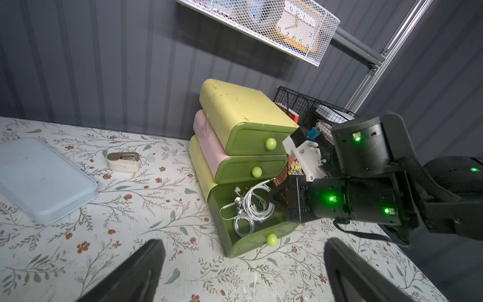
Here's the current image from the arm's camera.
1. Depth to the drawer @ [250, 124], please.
0.309 m
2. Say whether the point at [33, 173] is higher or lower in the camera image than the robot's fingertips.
higher
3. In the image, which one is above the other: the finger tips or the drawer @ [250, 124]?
the drawer @ [250, 124]
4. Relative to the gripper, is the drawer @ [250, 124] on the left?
no
